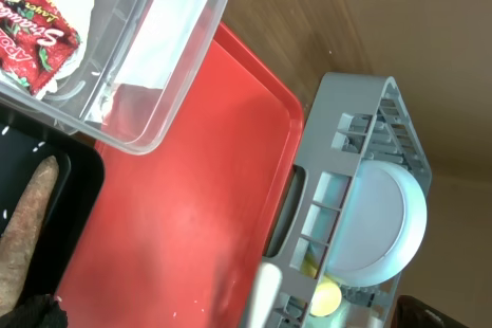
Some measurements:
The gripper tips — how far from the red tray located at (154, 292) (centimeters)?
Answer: 31.0
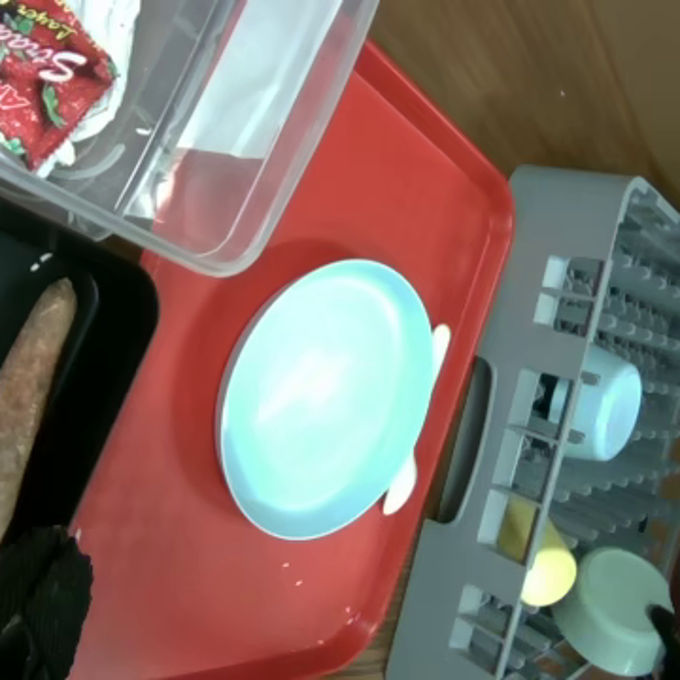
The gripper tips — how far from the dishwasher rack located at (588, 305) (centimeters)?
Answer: 43.1
